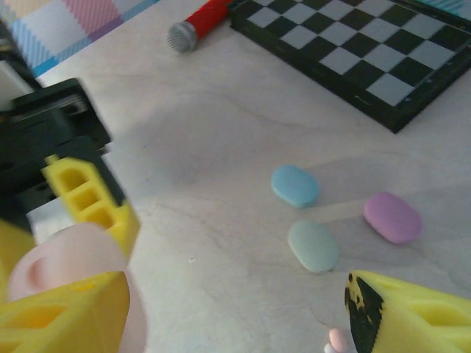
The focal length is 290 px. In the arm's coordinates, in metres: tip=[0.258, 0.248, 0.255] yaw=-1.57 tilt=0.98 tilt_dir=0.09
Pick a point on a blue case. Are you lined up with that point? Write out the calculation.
Blue case: at (295, 184)
Going straight down, the gripper lands at: (269, 323)
Gap right in the image ≈ 0.042 m
Gap up in the image ≈ 0.146 m
Image right, in the arm's axes = (cos(yaw), sin(yaw)) = (cos(-1.57), sin(-1.57)) = (0.001, -1.000)
Image up, in the arm's axes = (-sin(yaw), cos(yaw)) = (1.000, 0.001)
Move = gap right * image right + gap up * image up = 0.042 * (0.001, -1.000) + 0.146 * (1.000, 0.001) = (0.146, -0.042) m
Target = tip + move = (0.258, 0.248) + (0.146, -0.042) = (0.404, 0.206) m
Distance to move = sqrt(0.146^2 + (-0.042)^2) = 0.152 m
Lined up (within 0.02 m)? 0.152 >= 0.02, so no
